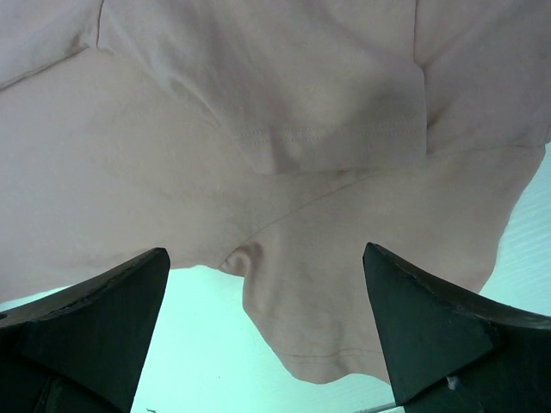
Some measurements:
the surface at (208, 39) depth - 19.2 centimeters
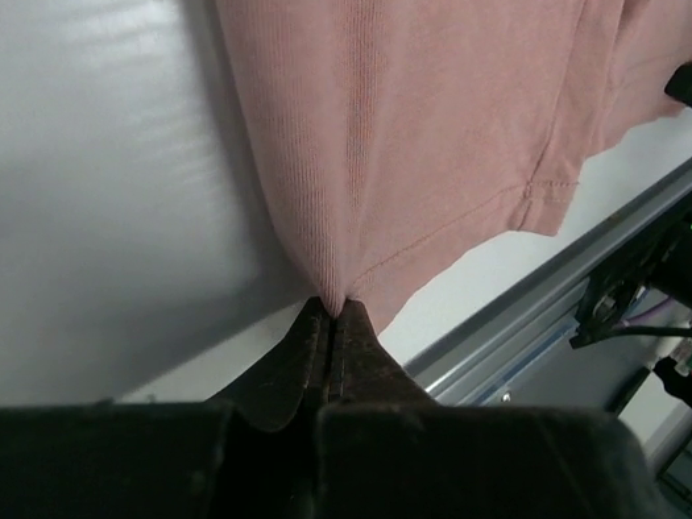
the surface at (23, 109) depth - 8.2 centimeters
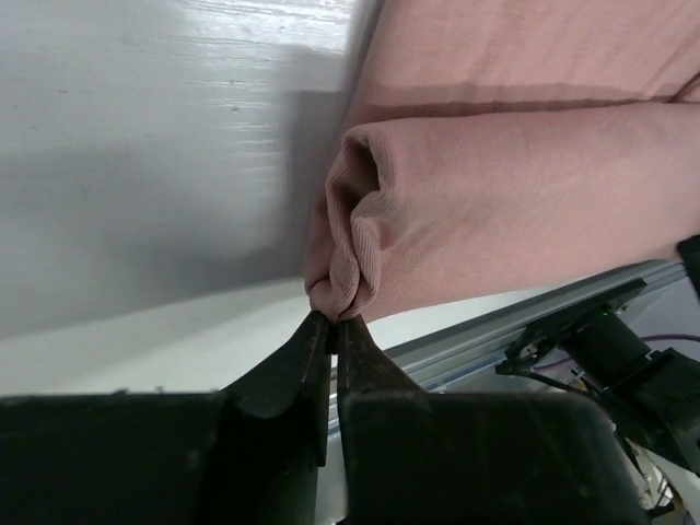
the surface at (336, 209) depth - 12.2 centimeters
